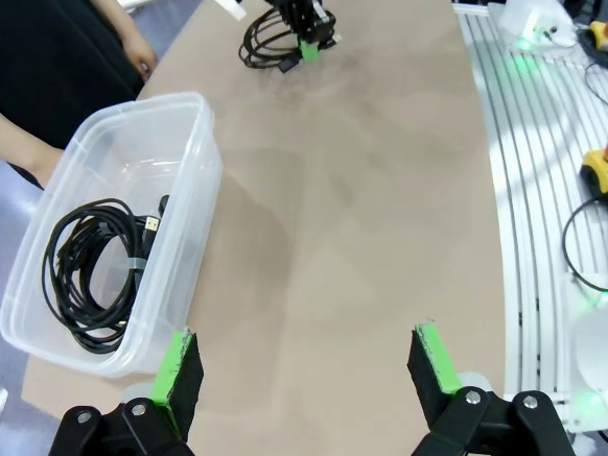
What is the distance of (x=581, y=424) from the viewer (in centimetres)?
36.5

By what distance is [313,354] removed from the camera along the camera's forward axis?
36.6 cm

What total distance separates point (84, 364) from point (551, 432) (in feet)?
1.08

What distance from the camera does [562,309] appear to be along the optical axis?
466 millimetres

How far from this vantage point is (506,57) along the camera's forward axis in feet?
2.46

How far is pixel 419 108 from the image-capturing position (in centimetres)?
50.8

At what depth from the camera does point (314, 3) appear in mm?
420

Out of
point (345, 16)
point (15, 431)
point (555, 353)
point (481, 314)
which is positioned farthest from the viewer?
point (15, 431)

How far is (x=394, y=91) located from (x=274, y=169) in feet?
0.72

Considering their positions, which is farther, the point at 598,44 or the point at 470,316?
the point at 598,44

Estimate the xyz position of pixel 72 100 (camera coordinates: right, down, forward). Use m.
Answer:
(-0.455, -0.255, 0.621)

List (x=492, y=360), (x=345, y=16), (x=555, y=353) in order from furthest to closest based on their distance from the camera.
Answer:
(x=345, y=16) > (x=555, y=353) > (x=492, y=360)

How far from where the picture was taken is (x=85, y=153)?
45.6 cm

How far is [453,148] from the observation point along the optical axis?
46.2cm

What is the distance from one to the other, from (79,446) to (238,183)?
17.18 inches

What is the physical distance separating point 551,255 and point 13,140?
3.064ft

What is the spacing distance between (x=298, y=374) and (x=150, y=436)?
0.29 meters

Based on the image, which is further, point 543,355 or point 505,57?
point 505,57

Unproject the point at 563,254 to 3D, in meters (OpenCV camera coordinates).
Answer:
(0.415, 0.038, 0.506)

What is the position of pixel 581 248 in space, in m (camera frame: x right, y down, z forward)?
(0.452, 0.030, 0.501)

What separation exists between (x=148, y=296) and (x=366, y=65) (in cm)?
48.3

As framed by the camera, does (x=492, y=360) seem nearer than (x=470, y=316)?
Yes

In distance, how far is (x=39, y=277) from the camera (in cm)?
37.8
